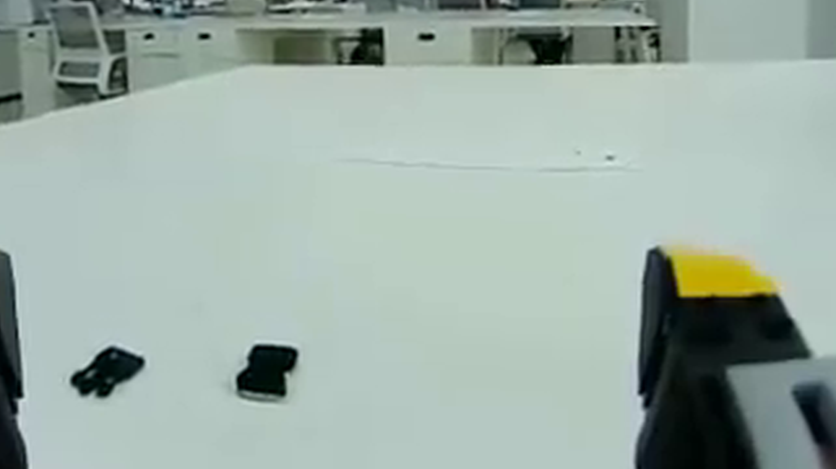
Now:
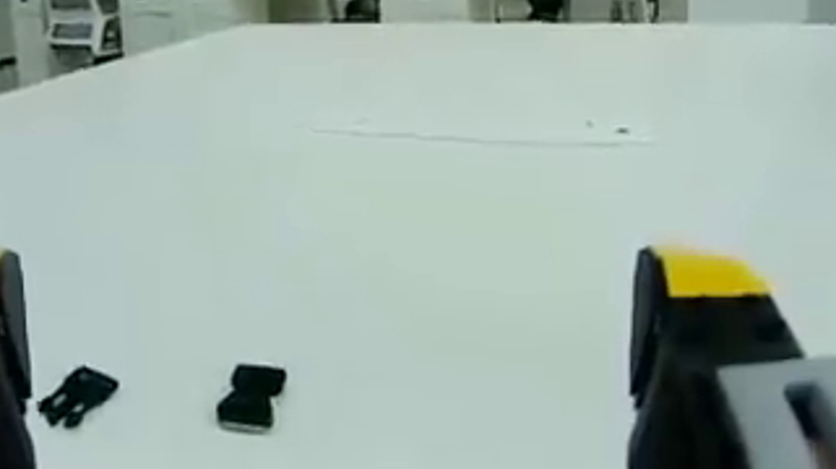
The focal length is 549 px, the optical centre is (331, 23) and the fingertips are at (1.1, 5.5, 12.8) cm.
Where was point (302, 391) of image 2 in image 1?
[313, 374]
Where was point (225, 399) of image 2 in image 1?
[242, 373]
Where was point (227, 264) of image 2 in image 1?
[242, 267]
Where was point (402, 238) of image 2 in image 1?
[404, 248]
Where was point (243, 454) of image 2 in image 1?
[256, 428]
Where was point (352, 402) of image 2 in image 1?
[358, 381]
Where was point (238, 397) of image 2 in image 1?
[254, 372]
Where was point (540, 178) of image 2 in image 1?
[536, 198]
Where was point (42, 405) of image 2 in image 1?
[75, 378]
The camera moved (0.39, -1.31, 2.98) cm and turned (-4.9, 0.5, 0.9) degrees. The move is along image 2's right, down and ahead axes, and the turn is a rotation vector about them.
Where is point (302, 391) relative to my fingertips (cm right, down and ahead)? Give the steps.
In image 1: (313, 374)
Lens distortion: too large to triangulate
Depth: about 17.1 cm
Right of the camera: about -1.1 cm
Down from the camera: about 13.7 cm
From the fingertips = (right, down, depth) - fingertips = (-1.1, 13.7, 17.1) - (1.1, 5.5, 12.8) = (-2.2, 8.2, 4.3) cm
Would the fingertips close on that exact spot? no
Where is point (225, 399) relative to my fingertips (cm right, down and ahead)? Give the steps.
In image 1: (242, 373)
Lens distortion: too large to triangulate
Depth: about 15.9 cm
Right of the camera: about -3.8 cm
Down from the camera: about 13.4 cm
From the fingertips = (right, down, depth) - fingertips = (-3.8, 13.4, 15.9) - (1.1, 5.5, 12.8) = (-4.9, 7.9, 3.1) cm
Would the fingertips close on that exact spot? no
